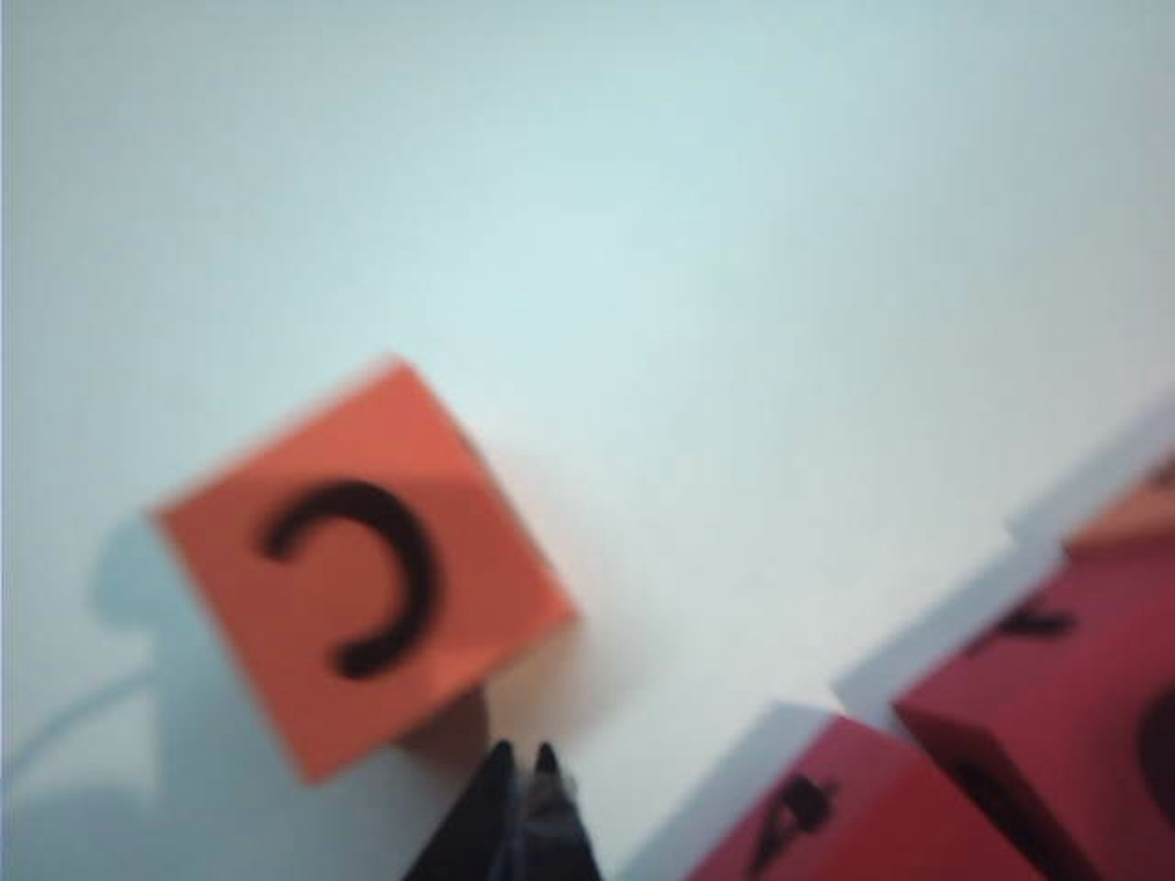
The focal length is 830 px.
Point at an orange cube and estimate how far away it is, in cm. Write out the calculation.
Location: (364, 562)
Opposite edges: (281, 437), (446, 704)
Span in the image = sqrt((446 - 281)**2 + (704 - 437)**2) = 314 px
Actual span ~ 5.0 cm
Depth = focal length * actual span / span in the image = 830 * 5.0 / 314 = 13.2 cm
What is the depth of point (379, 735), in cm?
12.9
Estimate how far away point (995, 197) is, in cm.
19.5
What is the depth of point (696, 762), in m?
0.175
